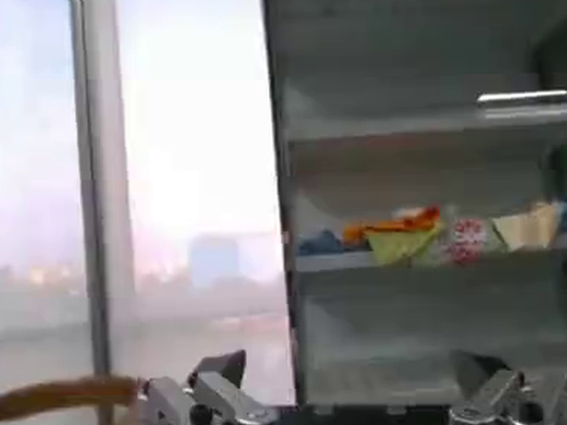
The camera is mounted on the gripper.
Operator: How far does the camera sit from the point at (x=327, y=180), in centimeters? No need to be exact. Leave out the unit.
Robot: 166
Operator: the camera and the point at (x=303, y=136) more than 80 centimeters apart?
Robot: Yes.
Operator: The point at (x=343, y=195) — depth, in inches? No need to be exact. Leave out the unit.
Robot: 65
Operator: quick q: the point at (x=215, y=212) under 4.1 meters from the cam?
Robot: Yes.
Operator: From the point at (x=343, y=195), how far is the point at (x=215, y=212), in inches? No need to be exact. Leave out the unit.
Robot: 19
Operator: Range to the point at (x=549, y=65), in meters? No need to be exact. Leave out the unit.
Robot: 1.58
